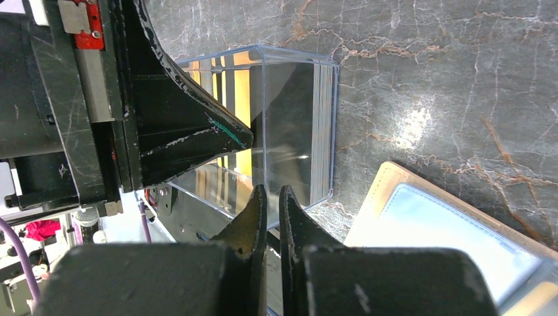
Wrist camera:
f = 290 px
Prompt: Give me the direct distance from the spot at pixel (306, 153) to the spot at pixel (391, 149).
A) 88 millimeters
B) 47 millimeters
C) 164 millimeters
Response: B

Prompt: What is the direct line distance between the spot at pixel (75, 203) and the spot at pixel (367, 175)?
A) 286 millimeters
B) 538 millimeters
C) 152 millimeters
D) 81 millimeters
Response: C

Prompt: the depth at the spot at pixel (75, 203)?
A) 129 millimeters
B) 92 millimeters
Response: A

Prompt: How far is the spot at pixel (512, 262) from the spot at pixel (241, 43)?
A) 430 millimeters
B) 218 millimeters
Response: B

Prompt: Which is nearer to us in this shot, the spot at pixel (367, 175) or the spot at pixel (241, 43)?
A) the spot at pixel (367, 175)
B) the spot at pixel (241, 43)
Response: A

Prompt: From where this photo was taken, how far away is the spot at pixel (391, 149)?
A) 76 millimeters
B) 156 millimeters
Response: B

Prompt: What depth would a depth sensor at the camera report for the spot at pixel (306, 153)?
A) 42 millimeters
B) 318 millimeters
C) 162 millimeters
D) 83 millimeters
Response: C

